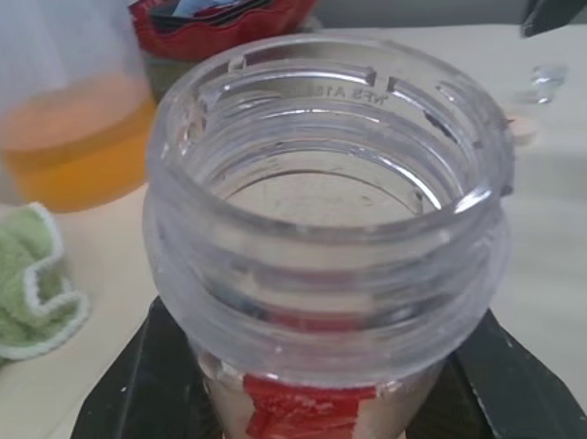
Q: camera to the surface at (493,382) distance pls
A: About 2.4 inches
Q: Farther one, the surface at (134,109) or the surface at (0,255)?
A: The surface at (134,109)
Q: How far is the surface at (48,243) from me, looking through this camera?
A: About 16.0 inches
